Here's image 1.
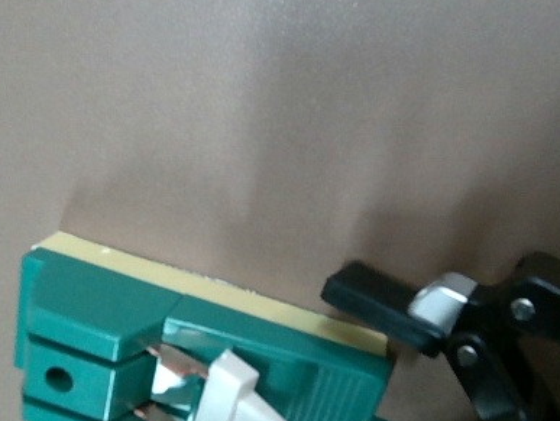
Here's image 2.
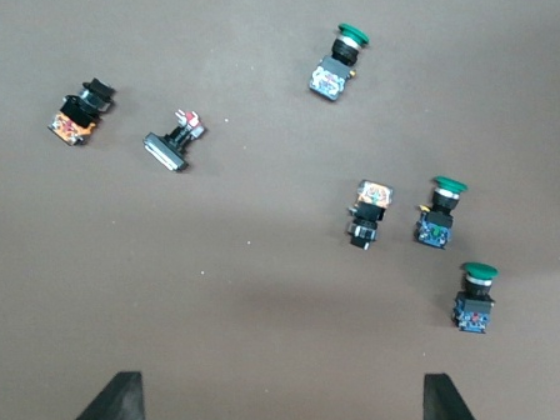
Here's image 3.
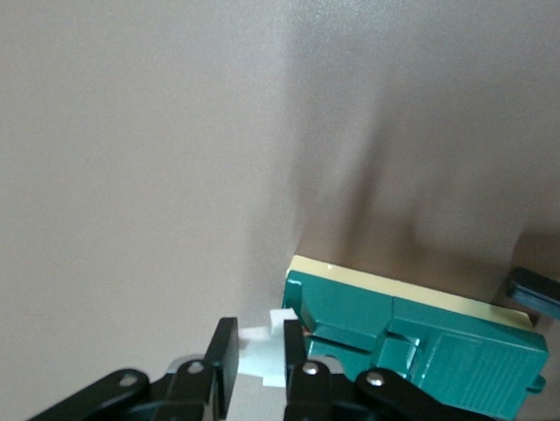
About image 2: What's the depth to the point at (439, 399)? 5.0 inches
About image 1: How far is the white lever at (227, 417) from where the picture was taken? 5.8 inches
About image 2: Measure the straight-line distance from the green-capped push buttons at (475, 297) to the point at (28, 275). 21.1 inches
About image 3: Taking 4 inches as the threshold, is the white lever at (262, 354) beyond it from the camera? yes
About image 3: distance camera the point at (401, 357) 6.8 inches
